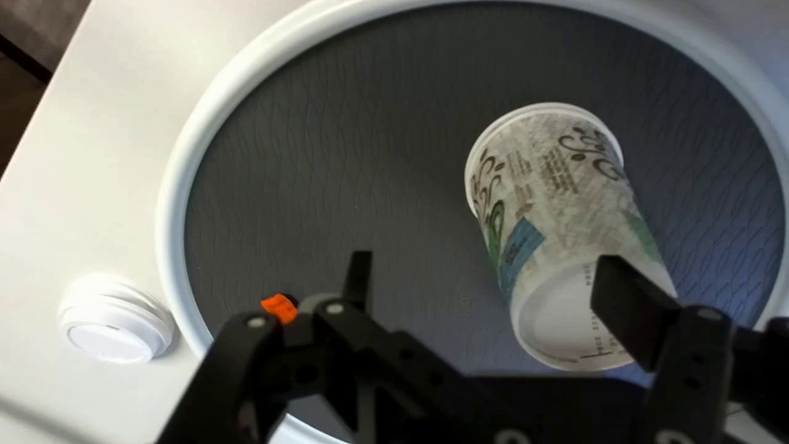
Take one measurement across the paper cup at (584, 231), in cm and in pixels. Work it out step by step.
Actual size ≈ 6.4 cm
Edges: (493, 266), (639, 211)
Apparent size = sqrt((639 - 493)^2 + (266 - 211)^2) = 156 px
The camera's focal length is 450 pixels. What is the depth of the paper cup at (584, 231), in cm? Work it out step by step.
Depth = focal length * actual size / apparent size = 450 * 6.4 / 156 = 18.5 cm
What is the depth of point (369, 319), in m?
0.114
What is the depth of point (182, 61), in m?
0.276
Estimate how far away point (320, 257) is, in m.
0.329
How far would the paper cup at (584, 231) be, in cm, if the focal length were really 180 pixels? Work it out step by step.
Depth = focal length * actual size / apparent size = 180 * 6.4 / 156 = 7.4 cm
